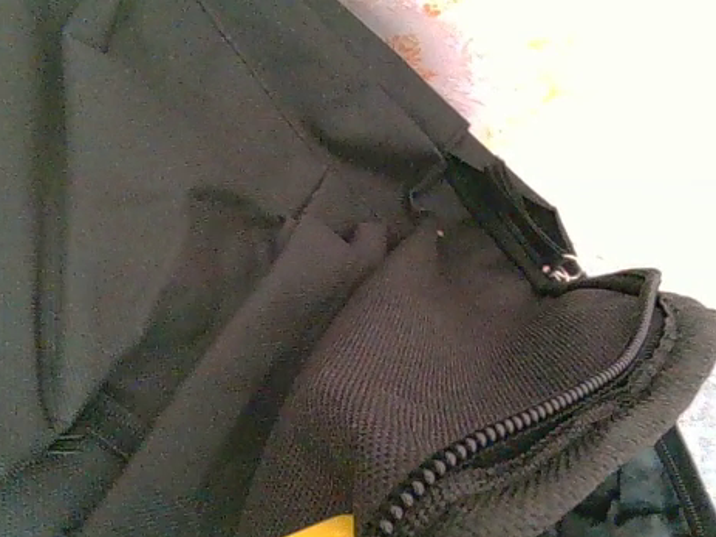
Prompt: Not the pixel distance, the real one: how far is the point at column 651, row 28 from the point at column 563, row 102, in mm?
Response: 55 mm.

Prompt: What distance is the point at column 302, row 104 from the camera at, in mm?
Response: 243 mm.

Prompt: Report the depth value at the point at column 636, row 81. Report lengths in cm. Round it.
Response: 27 cm.

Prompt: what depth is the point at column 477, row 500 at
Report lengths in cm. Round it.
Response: 7 cm.

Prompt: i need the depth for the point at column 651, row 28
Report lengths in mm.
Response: 245 mm.

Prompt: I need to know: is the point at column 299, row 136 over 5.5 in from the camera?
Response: Yes.

